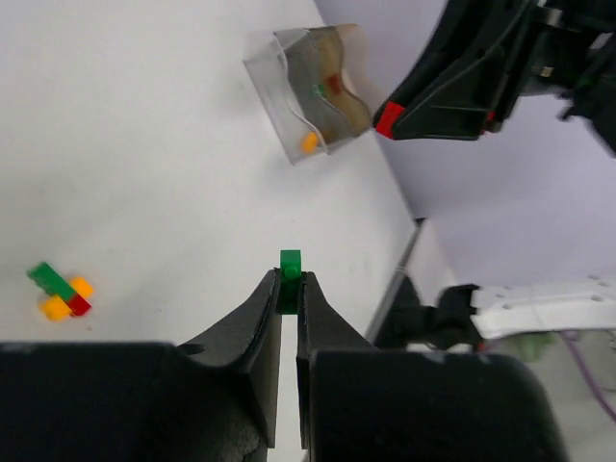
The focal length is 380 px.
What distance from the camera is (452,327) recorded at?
1.811 feet

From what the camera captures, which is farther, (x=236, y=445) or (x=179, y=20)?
(x=179, y=20)

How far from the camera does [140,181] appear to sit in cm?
34.6

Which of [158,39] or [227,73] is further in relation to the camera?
[227,73]

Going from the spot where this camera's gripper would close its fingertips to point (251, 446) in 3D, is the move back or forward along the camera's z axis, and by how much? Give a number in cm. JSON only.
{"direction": "back", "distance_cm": 7.9}

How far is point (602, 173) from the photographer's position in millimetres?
636

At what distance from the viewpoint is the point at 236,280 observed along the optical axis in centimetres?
41.0

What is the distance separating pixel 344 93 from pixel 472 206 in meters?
0.38

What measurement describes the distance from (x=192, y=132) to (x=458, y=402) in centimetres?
41.2

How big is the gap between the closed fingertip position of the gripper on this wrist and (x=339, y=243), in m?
0.43

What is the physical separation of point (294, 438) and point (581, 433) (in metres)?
1.45

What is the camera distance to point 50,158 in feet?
0.96

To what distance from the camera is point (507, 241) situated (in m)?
0.78

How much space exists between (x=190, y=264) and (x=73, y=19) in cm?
23.9

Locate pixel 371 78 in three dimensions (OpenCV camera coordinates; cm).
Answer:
(12.3, -29.7, 71.9)

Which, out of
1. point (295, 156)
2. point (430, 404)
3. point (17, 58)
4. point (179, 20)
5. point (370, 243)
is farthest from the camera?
point (370, 243)

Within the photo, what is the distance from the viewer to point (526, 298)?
499mm

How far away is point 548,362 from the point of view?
1.01 metres

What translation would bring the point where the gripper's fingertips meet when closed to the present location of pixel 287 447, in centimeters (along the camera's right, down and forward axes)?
(0.2, 2.7, -7.2)

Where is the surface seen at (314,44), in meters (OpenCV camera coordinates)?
(0.010, -0.256, 0.508)

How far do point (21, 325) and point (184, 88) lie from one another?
10.73 inches

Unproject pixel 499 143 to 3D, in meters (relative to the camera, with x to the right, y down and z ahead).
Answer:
(0.351, -0.164, 0.683)

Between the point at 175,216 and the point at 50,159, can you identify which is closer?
the point at 50,159

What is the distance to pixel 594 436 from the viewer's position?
1073 millimetres

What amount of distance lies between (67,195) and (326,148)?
0.29m

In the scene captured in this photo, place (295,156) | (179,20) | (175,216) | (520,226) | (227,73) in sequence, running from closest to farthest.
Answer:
(175,216) → (179,20) → (227,73) → (295,156) → (520,226)

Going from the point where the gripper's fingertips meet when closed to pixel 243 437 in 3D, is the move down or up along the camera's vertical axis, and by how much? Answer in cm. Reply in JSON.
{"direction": "down", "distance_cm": 1.7}
